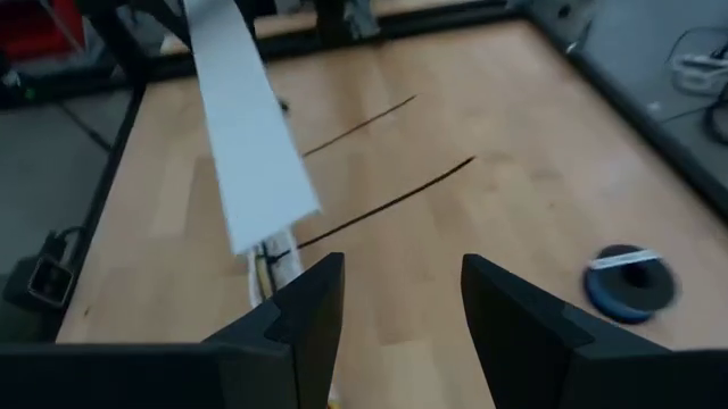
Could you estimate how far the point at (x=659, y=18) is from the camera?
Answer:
2199 millimeters
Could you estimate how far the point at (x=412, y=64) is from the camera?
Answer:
664 millimeters
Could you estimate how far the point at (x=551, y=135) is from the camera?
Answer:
518 millimeters
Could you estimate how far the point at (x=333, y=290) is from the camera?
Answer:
90 millimeters
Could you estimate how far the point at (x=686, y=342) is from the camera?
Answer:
330 millimeters
